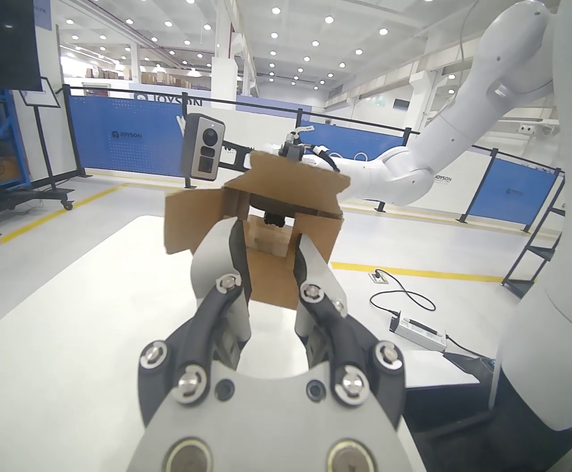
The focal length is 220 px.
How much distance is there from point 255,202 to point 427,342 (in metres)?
1.377

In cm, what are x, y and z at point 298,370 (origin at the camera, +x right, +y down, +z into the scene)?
(3.7, 19.2, 31.0)

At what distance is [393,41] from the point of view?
4.361 metres

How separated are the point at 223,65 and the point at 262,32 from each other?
1.810m

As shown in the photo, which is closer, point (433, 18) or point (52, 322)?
point (52, 322)

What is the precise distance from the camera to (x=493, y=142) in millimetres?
3957

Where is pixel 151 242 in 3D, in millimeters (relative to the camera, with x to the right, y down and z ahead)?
(-316, 6, 547)

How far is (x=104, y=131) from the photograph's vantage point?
2.647 metres

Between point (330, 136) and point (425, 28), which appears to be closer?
point (330, 136)

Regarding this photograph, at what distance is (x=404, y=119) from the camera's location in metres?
4.657

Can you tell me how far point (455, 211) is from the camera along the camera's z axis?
334.6 cm

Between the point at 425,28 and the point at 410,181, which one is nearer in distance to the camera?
the point at 410,181

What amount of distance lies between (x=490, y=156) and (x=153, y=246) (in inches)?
171.37

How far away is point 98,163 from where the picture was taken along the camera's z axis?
2.848 m

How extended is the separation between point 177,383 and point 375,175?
1.559 feet

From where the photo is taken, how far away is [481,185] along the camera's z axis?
3.075 metres

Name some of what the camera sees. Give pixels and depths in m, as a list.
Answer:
- carton (286,192): 0.115 m

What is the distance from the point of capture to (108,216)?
6.397 ft
